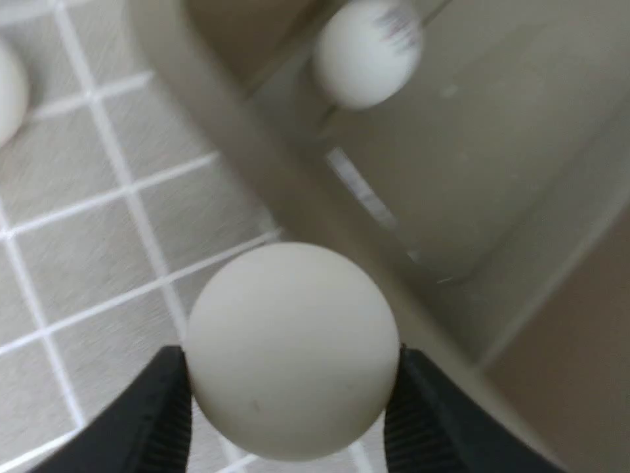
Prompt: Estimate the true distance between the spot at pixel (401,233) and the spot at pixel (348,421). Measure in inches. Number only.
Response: 6.8

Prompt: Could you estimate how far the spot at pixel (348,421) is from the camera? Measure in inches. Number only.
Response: 3.9

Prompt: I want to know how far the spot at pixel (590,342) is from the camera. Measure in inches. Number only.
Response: 9.4

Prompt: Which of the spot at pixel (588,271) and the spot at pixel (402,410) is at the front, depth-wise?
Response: spot at pixel (402,410)

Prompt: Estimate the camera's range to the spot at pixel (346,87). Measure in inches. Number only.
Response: 9.8

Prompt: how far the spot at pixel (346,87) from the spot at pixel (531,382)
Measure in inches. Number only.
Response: 5.5

